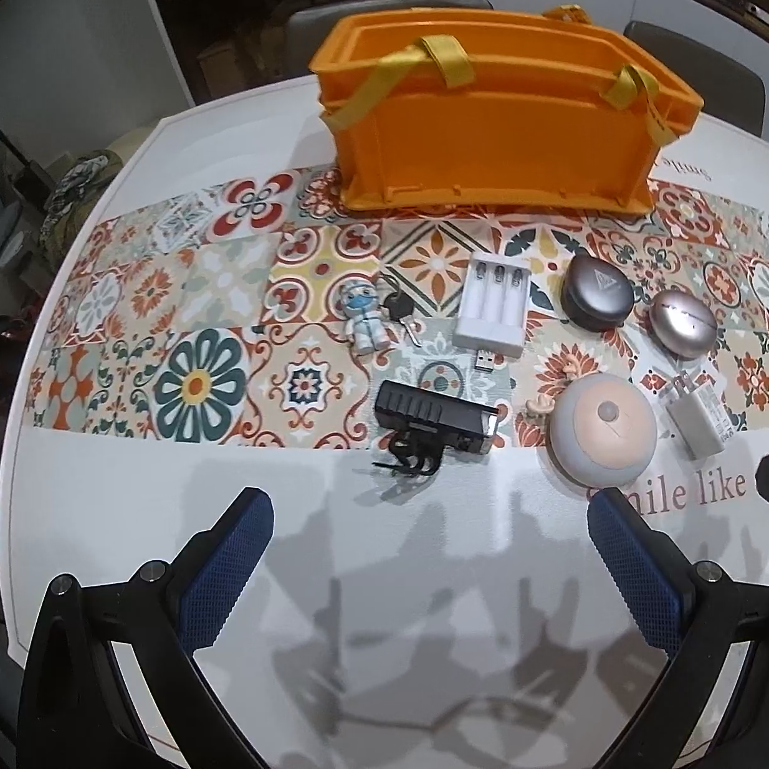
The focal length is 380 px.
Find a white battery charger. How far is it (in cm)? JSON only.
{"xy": [495, 311], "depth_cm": 26.3}
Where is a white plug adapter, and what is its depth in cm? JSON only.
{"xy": [700, 420], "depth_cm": 20.6}
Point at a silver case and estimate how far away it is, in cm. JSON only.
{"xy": [683, 327], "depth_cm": 23.5}
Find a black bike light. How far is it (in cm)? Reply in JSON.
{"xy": [435, 424], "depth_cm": 21.1}
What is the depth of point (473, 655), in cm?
18.6
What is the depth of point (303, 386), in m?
0.25
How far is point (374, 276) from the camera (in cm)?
28.5
